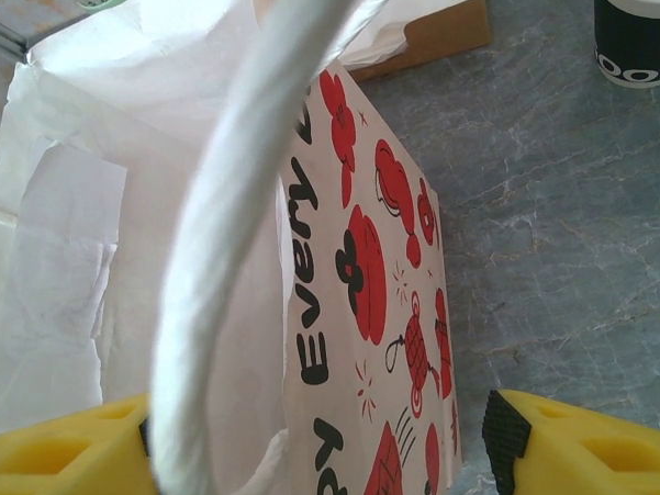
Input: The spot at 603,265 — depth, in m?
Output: Seen from the camera, the spot at 603,265 lies at a depth of 0.296 m.
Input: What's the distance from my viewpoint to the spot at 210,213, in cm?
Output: The spot at 210,213 lies at roughly 6.0 cm from the camera.
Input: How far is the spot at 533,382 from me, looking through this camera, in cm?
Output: The distance between the lens and the spot at 533,382 is 30.2 cm.
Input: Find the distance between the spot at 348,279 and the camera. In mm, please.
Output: The camera is separated from the spot at 348,279 by 139 mm.
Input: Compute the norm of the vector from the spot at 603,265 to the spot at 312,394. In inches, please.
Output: The spot at 603,265 and the spot at 312,394 sit about 10.8 in from each other.
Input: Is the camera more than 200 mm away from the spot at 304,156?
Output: Nope
